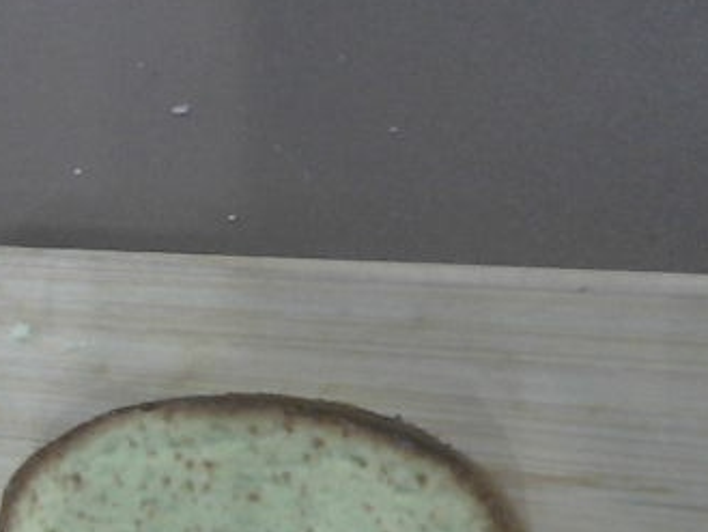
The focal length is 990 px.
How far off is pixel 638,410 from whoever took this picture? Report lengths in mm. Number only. 179
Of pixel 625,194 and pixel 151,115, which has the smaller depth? pixel 625,194
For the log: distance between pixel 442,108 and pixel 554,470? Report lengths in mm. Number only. 80
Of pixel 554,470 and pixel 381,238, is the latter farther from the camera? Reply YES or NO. YES
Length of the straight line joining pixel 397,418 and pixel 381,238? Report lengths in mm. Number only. 43
